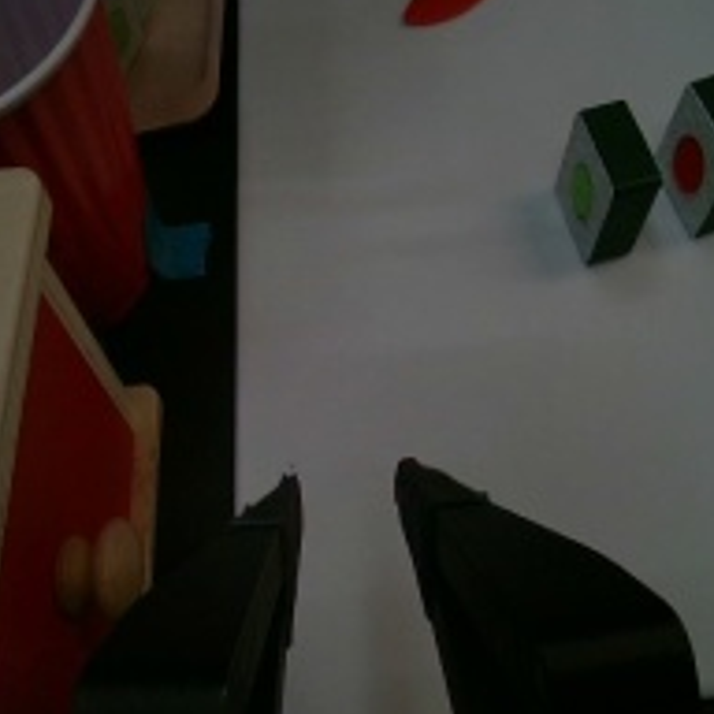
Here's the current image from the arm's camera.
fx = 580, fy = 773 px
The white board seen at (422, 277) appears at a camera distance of 0.254 m.
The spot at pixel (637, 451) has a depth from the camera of 0.218 m.
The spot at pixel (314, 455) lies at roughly 0.224 m from the camera.
